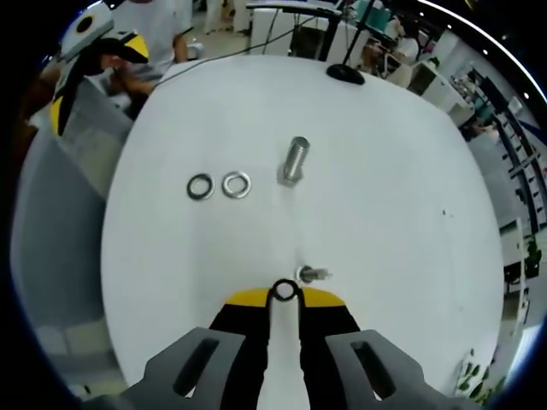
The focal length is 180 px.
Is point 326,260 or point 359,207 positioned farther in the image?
point 359,207

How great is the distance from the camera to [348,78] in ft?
1.12

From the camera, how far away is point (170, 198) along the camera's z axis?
0.638 feet

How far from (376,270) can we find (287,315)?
123mm

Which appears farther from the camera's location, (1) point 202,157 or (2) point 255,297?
(1) point 202,157

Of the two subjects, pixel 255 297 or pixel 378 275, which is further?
pixel 378 275

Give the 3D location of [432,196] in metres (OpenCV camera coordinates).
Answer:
(0.299, -0.025, 0.262)

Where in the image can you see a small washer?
[284,291]

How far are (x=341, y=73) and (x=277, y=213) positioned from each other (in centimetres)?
39.7

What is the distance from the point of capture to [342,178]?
23.7cm

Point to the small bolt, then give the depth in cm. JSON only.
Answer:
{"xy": [312, 273], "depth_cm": 14.3}

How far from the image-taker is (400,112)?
13.84 inches

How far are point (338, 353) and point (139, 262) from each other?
0.720 feet

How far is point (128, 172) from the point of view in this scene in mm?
198

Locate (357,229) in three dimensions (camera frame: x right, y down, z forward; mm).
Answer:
(98, 26, 213)

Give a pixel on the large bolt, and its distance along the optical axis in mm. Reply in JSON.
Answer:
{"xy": [295, 159], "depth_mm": 177}

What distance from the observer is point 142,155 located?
210 mm

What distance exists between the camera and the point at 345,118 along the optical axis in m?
0.29

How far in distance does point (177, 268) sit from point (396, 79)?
226.6 cm

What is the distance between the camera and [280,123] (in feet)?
0.85
